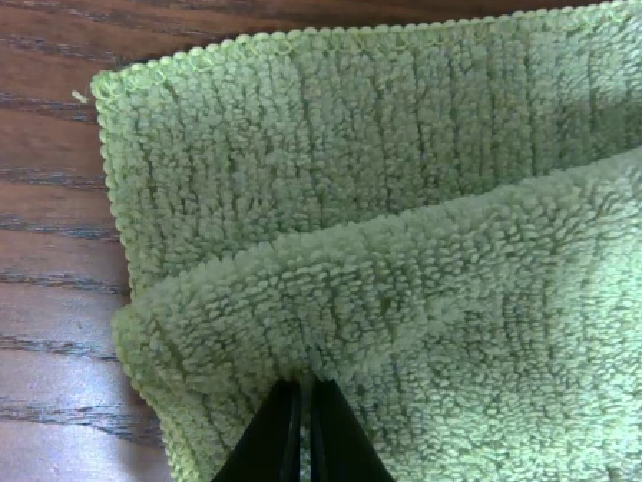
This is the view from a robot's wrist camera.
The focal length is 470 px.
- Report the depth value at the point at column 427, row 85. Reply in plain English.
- The camera is separated from the point at column 427, row 85 by 88 mm.
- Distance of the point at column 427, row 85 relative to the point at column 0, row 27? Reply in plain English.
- The direct distance between the point at column 0, row 27 and the point at column 427, row 85 works out to 78 mm.
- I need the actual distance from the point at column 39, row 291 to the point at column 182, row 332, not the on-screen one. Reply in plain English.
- The distance separating the point at column 39, row 291 and the point at column 182, row 332 is roughly 31 mm.
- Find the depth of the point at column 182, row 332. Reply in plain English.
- From the viewpoint of this photo, the point at column 182, row 332 is 81 mm away.
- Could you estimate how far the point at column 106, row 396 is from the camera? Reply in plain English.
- The point at column 106, row 396 sits 92 mm from the camera.
